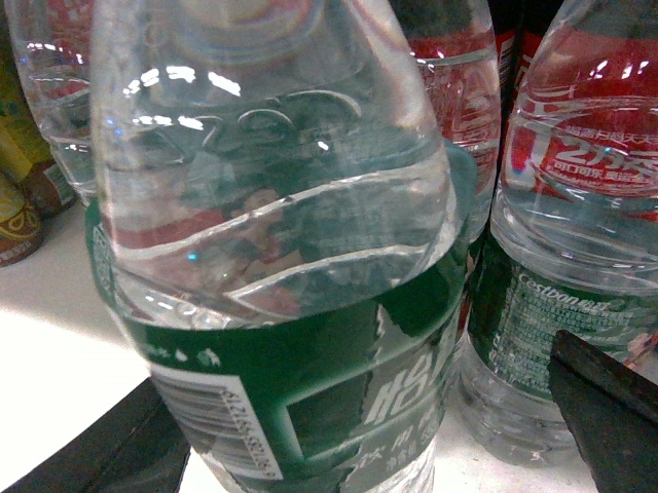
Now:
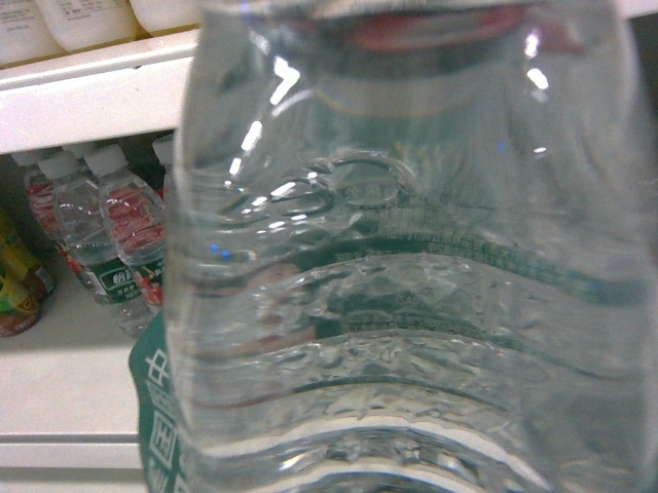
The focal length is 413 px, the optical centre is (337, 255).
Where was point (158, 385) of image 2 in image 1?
moved
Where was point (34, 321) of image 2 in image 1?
[28, 251]
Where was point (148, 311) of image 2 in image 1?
hidden
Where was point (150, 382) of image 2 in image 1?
moved
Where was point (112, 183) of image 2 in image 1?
out of view
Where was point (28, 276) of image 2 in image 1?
[31, 176]
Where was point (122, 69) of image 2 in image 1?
out of view
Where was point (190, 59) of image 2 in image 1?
out of view
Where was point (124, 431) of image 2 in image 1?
out of view
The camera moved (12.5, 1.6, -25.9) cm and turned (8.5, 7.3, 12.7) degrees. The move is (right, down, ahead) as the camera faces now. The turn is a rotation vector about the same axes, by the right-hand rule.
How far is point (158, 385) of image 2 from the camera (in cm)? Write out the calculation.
Same point in image 1: it moved, so can't triangulate
Depth: about 11.6 cm
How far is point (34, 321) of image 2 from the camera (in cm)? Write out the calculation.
Same point in image 1: (28, 251)
Lens distortion: small
Corrected for the turn = (28, 251) rotated by (-8.5, -7.3, -12.7) degrees = (-57, 400)
Parallax in x = -57 - 34 = -91 px
Pixels from centre = -57 - 337 = -394 px
Depth = (focal length * move right - pixels from centre * move ahead) / parallax = (413 * 12.5 - (-394) * (-25.9)) / (-91) = (5162.5 - 10204.6) / (-91) = -5042.1 / (-91) = 55.4 cm
